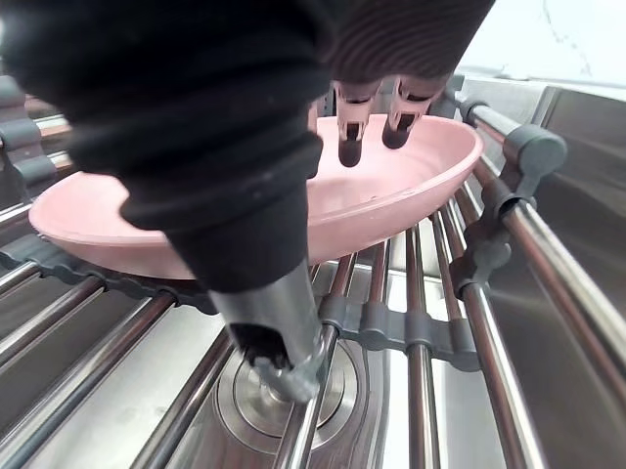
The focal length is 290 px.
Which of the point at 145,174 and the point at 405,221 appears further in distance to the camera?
the point at 405,221

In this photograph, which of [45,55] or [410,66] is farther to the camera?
[410,66]

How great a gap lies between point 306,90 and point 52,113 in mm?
247

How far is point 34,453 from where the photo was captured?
0.223 ft

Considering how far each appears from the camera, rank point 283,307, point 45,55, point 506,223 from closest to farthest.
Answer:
point 45,55 → point 283,307 → point 506,223

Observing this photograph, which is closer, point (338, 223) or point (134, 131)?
point (134, 131)

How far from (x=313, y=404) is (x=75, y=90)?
0.281 ft

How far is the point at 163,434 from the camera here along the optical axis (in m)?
0.084

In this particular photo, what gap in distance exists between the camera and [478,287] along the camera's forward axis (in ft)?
0.390

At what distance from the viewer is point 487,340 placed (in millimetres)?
95

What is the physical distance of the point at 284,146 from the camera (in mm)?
49

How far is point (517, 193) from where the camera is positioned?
9.5 centimetres

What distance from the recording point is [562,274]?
62mm

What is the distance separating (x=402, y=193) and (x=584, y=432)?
16.0 centimetres

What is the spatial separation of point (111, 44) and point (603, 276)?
21.1cm

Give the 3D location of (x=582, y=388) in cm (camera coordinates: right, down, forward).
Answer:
(14.4, 7.4, 15.1)

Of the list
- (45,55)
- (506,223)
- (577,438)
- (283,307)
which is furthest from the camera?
(577,438)

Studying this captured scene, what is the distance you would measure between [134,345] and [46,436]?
0.041 metres

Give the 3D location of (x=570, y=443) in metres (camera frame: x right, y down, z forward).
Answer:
(0.131, 0.097, 0.143)

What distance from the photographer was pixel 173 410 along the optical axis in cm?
9.2

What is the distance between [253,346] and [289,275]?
0.021m

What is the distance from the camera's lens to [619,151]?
6.33 inches

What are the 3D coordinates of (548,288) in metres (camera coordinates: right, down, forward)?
(0.053, 0.009, 0.064)
